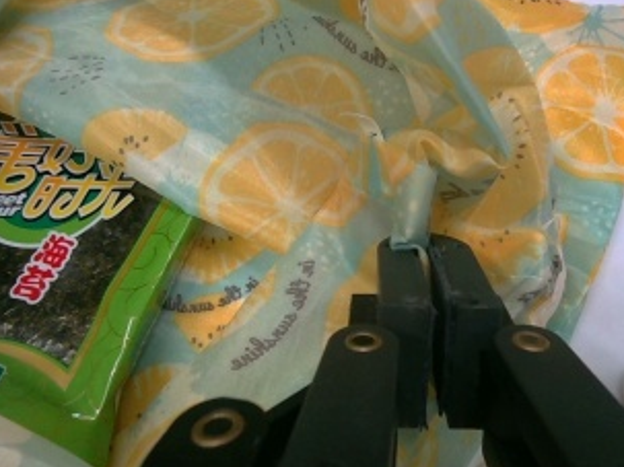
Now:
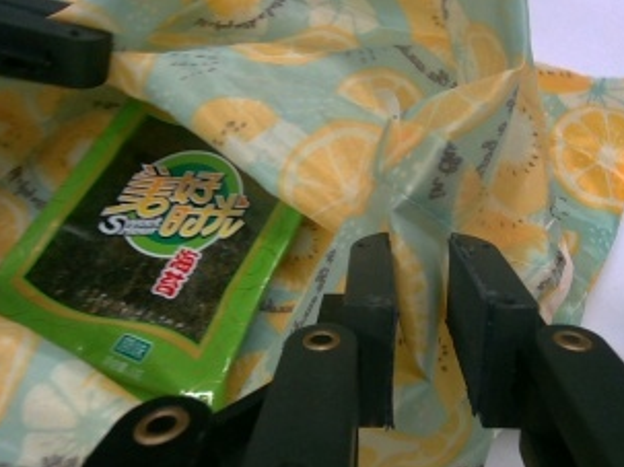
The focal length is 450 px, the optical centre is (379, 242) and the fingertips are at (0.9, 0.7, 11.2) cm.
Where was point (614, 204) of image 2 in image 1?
[616, 171]
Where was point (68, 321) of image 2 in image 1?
out of view
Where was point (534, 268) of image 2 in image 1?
[524, 278]
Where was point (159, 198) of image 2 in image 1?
[23, 167]
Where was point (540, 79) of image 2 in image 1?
[520, 13]
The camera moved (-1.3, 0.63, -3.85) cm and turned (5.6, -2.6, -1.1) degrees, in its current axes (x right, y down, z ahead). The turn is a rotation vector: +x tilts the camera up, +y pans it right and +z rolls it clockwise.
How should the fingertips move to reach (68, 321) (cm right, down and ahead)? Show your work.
Same point in image 1: out of view, so can't triangulate
Estimated depth ≈ 15.8 cm
Right of the camera ≈ -11.1 cm
Down from the camera ≈ 2.8 cm
From the fingertips = (right, down, depth) - fingertips = (-11.1, 2.8, 15.8) - (0.9, 0.7, 11.2) = (-12.0, 2.1, 4.6) cm
If I closed now, would that point be between the fingertips? no
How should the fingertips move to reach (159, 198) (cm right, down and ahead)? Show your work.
Same point in image 1: (23, 167)
Lens distortion: small
Without the rotation = (23, 167) rotated by (-5.6, 2.6, 1.1) degrees = (60, 207)
Disparity in x = 60 - 159 = -99 px
Pixels from centre = 60 - 379 = -319 px
Depth = (focal length * move right - pixels from centre * move ahead) / disparity = (450 * (-1.3) - (-319) * (-3.85)) / (-99) = (-585 - 1228.15) / (-99) = -1813.15 / (-99) = 18.3 cm
Right of the camera = (x - centre x) * depth / focal length = (159 - 379) * 18.3 / 450 = -8.9 cm
Down from the camera = (y - centre y) * depth / focal length = (198 - 242) * 18.3 / 450 = -1.8 cm
From the fingertips = (right, down, depth) - fingertips = (-8.9, -1.8, 18.3) - (0.9, 0.7, 11.2) = (-9.8, -2.5, 7.1) cm
If I closed now, would that point be between the fingertips? no
